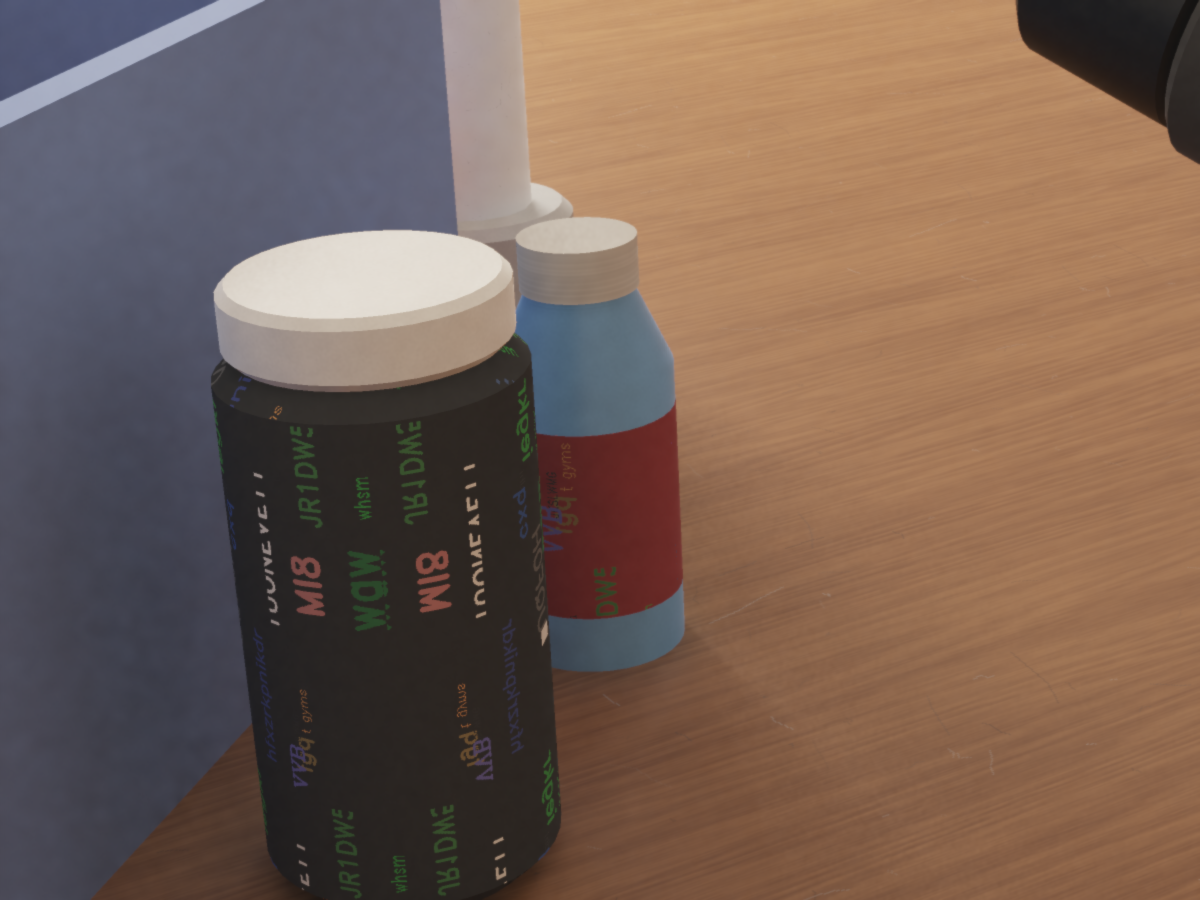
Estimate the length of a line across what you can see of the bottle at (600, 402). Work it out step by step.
Physical size ≈ 11.5 cm
Opposite edges: (580, 217), (629, 667)
Apparent size = √((629 - 580)² + (667 - 217)²) = 453 px
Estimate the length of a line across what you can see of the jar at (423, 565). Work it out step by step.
Physical size ≈ 6.4 cm
Opposite edges: (234, 578), (544, 557)
Apparent size = √((544 - 234)² + (578 - 557)²) = 311 px
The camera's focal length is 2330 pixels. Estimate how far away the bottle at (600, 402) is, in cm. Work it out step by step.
Distance = focal length · physical size / apparent size = 2330 · 11.5 / 453 = 59.2 cm
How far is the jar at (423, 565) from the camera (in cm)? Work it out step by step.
Distance = focal length · physical size / apparent size = 2330 · 6.4 / 311 = 47.9 cm
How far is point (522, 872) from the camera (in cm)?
49.8
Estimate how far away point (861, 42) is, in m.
1.24
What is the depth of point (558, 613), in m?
0.59
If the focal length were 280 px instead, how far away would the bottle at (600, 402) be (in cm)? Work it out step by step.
Distance = focal length · physical size / apparent size = 280 · 11.5 / 453 = 7.1 cm
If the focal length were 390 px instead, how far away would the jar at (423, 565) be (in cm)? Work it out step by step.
Distance = focal length · physical size / apparent size = 390 · 6.4 / 311 = 8.0 cm
